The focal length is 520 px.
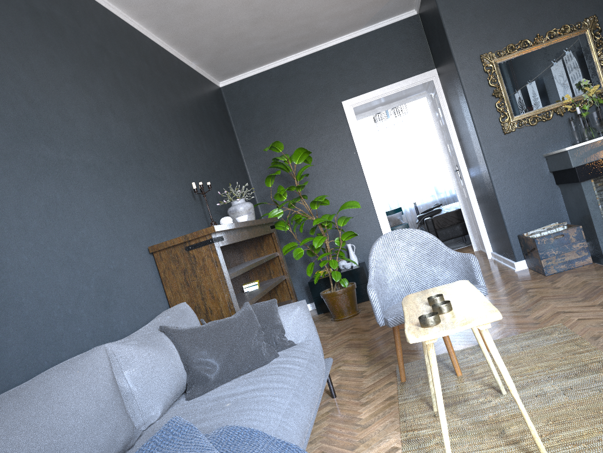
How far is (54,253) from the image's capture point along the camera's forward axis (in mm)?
2391

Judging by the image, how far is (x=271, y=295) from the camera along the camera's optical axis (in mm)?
5063

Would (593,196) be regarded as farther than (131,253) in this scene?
Yes

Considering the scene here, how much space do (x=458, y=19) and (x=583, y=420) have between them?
4.02 meters

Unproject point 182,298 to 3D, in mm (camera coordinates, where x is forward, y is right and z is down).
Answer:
(3288, -747, 402)

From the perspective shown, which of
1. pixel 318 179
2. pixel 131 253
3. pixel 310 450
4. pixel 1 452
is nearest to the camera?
pixel 1 452

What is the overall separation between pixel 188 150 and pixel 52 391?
125 inches

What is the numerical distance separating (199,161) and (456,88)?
2636mm

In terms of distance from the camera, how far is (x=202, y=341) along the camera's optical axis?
2379 mm

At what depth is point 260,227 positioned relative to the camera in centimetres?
449

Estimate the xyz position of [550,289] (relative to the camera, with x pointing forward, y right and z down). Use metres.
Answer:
(3.90, 1.86, 0.41)

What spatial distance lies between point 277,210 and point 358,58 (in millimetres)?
2209

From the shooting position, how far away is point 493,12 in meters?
4.83

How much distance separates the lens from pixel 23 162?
7.80ft

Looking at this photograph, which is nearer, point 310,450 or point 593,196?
point 310,450

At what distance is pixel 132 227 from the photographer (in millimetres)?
3186

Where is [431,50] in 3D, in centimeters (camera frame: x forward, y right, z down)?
(590, 147, -208)

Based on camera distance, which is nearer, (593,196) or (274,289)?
(593,196)

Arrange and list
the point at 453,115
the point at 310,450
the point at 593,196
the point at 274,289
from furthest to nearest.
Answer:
1. the point at 453,115
2. the point at 274,289
3. the point at 593,196
4. the point at 310,450

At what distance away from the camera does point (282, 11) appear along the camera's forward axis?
494cm

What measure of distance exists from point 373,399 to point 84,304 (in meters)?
1.56

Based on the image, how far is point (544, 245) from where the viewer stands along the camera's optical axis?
4.33 meters

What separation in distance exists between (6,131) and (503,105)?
162 inches
